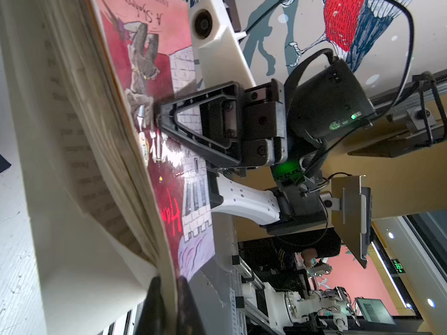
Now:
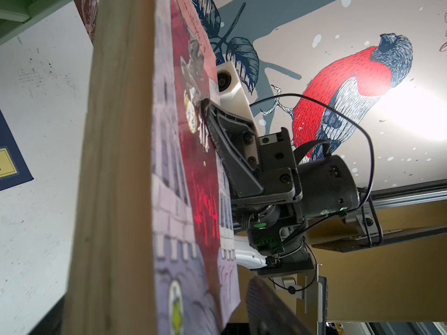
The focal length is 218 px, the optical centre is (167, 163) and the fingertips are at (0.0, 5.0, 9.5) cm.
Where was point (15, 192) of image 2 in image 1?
out of view
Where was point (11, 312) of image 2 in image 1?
[36, 303]
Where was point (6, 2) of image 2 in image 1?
out of view
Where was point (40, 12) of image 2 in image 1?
out of view
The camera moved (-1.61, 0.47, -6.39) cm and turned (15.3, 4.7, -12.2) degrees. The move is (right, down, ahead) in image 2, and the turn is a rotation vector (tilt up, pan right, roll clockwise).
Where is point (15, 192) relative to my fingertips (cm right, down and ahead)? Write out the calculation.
Match in image 1: out of view, so can't triangulate
Depth by eye ~ 27.5 cm
Right of the camera ~ -19.2 cm
Down from the camera ~ 3.5 cm
From the fingertips = (right, down, depth) - fingertips = (-19.2, 3.5, 27.5) - (0.0, 5.0, 9.5) = (-19.2, -1.5, 18.0) cm
If I closed now, would that point be between the fingertips? no
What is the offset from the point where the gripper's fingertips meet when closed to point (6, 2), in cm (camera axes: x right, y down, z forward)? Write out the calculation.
Match in image 1: out of view, so can't triangulate
Depth by eye ~ 17.6 cm
Right of the camera ~ -13.1 cm
Down from the camera ~ -12.2 cm
From the fingertips = (right, down, depth) - fingertips = (-13.1, -12.2, 17.6) - (0.0, 5.0, 9.5) = (-13.1, -17.2, 8.1) cm
If I closed now, would that point be between the fingertips? no
